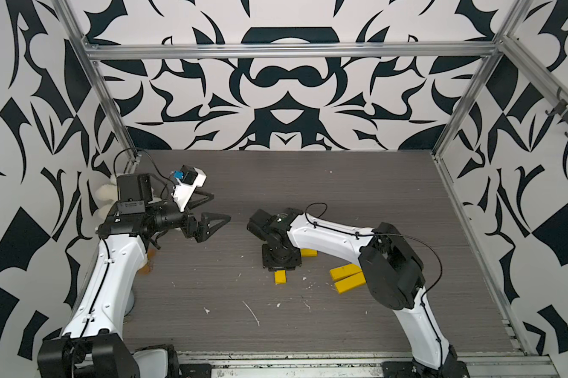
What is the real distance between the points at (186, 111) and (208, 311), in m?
0.66
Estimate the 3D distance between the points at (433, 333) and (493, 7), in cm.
86.2
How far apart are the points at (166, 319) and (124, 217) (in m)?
0.40
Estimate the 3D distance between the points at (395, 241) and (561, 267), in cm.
50.6
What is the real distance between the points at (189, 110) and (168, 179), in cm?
54.7
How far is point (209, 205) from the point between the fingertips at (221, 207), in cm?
3.6
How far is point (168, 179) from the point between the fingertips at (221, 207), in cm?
15.8
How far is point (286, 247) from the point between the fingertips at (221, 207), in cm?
18.1
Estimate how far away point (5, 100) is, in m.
0.68
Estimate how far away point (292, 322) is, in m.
0.85
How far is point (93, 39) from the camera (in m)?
0.93
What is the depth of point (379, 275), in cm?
52.7
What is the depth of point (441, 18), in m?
0.90
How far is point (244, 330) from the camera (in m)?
0.84
